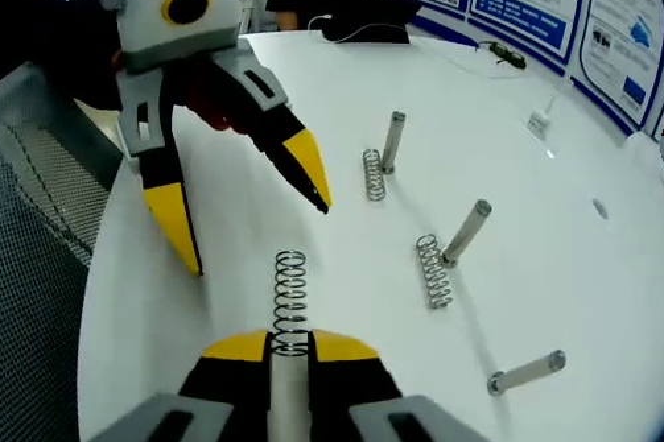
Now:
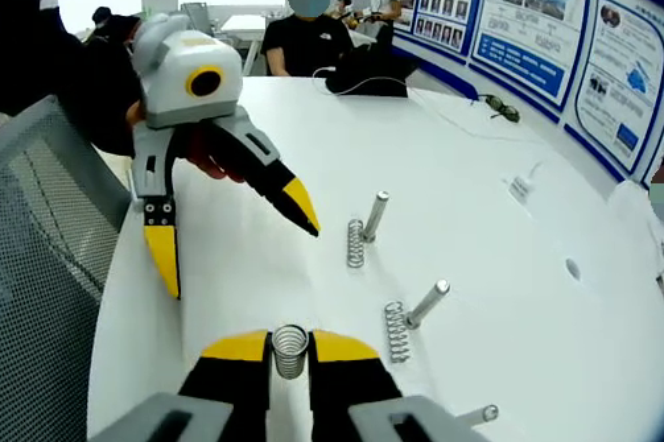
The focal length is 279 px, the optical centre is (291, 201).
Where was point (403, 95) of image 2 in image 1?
[405, 42]
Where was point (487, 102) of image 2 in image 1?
[491, 49]
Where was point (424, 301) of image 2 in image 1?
[460, 232]
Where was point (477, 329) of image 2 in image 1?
[517, 266]
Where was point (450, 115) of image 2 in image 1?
[456, 59]
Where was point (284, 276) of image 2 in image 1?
[297, 216]
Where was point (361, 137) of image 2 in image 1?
[366, 78]
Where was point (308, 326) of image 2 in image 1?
[329, 270]
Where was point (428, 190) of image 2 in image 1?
[444, 124]
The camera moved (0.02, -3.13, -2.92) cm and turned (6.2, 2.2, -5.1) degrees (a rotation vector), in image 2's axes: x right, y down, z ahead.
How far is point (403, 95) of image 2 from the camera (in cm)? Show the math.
Same point in image 1: (405, 42)
Lens distortion: too large to triangulate
Depth by eye ≈ 67.0 cm
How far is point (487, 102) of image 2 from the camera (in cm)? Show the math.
Same point in image 1: (491, 49)
Lens distortion: too large to triangulate
Depth by eye ≈ 81.6 cm
